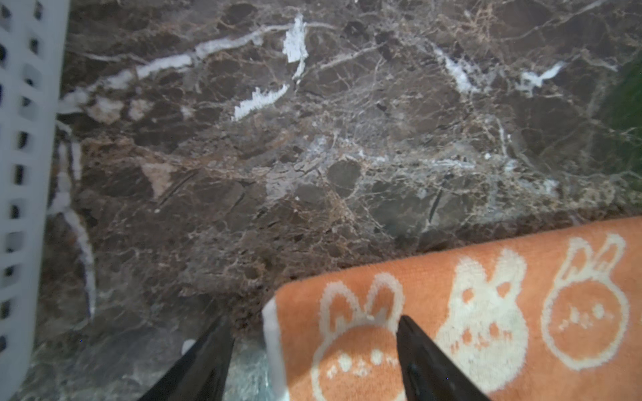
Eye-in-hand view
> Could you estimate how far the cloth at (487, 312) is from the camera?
About 10.3 cm
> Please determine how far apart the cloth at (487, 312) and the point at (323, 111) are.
About 11.6 cm
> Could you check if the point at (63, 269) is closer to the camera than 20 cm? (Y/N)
Y
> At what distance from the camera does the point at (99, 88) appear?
About 9.9 cm
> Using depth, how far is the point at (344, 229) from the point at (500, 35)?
About 12.8 cm
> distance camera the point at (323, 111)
About 10.9 cm
